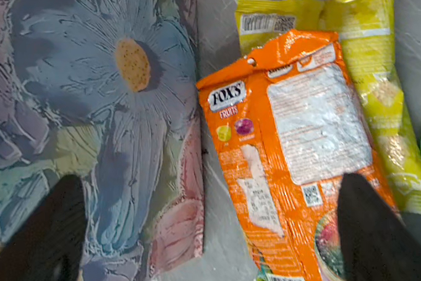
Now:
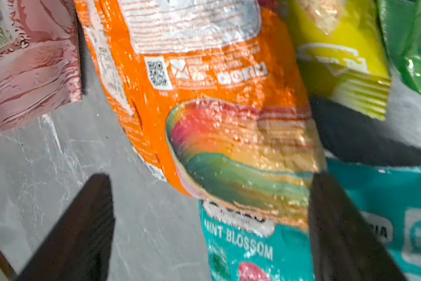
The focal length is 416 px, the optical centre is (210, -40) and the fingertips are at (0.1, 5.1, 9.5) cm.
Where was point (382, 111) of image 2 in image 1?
out of view
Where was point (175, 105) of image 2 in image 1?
[323, 214]
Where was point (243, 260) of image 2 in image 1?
out of view
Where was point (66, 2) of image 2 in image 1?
[203, 171]
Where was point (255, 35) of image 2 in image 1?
[371, 163]
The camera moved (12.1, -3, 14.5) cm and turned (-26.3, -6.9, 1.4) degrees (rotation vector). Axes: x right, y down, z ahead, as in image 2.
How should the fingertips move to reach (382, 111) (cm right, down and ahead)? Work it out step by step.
Match in image 1: out of view, so can't triangulate
Estimated depth ≈ 13.5 cm
Right of the camera ≈ 5.6 cm
Down from the camera ≈ 4.6 cm
From the fingertips = (right, down, depth) - fingertips = (5.6, 4.6, 13.5) - (0.1, 5.1, 9.5) = (5.5, -0.5, 4.0) cm
Between the fingers? no
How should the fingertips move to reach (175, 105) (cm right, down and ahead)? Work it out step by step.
Match in image 1: (323, 214)
Lens distortion: small
Corrected for the turn = (323, 214) rotated by (26.3, 6.9, -1.4) degrees = (362, -1)
Shift in x = 362 - 175 = 187 px
Pixels from centre = 362 - 210 = 152 px
Depth = (focal length * move right - pixels from centre * move ahead) / shift = (416 * 12.1 - 152 * 14.5) / 187 = (5033.6 - 2204) / 187 = 2829.6 / 187 = 15.1 cm
Right of the camera ≈ -1.3 cm
Down from the camera ≈ 4.9 cm
From the fingertips = (right, down, depth) - fingertips = (-1.3, 4.9, 15.1) - (0.1, 5.1, 9.5) = (-1.4, -0.2, 5.6) cm
Between the fingers? no
